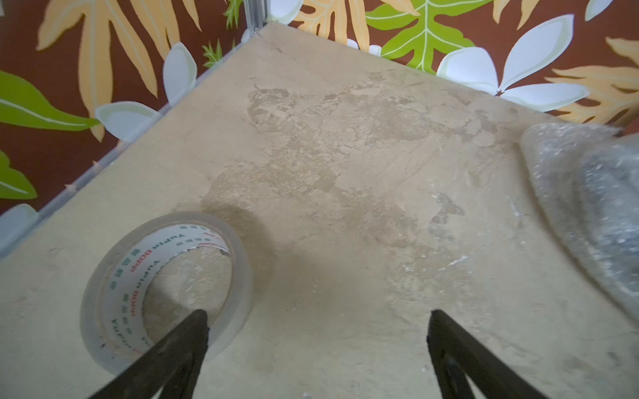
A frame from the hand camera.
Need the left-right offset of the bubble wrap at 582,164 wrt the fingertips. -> 280 mm right
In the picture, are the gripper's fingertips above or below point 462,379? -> Above
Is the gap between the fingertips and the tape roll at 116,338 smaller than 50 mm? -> Nope
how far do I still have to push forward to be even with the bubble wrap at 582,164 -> ~163 mm
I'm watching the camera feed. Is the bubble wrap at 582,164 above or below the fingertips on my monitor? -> Above
